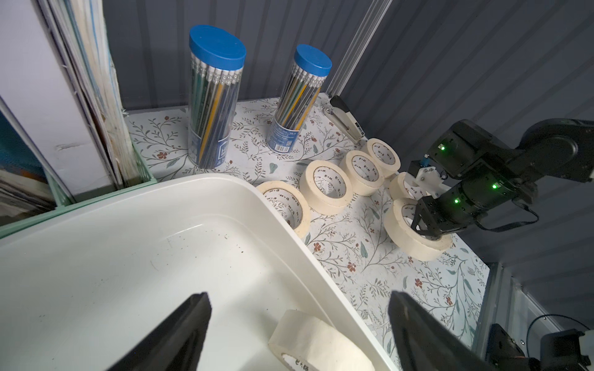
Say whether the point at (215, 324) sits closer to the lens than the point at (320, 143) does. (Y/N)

Y.

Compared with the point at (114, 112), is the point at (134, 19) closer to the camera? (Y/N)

N.

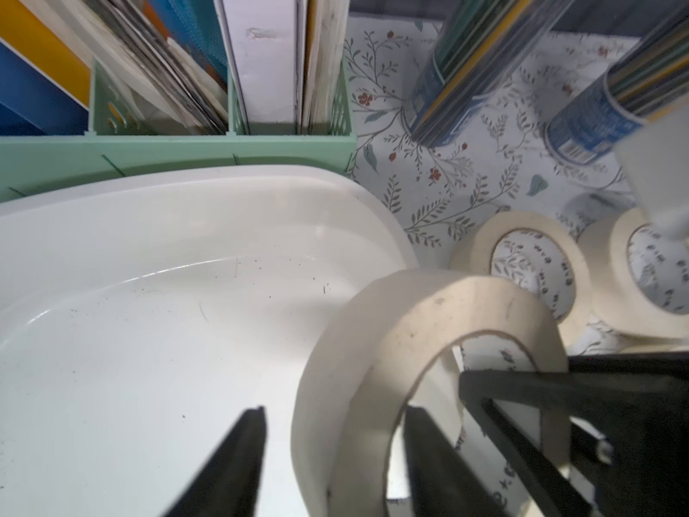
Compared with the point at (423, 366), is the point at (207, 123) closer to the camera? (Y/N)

N.

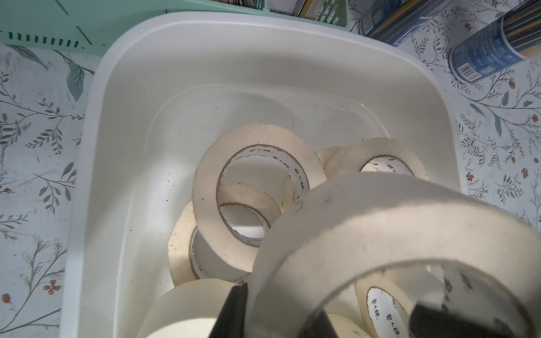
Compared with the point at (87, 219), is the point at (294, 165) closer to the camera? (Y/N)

N.

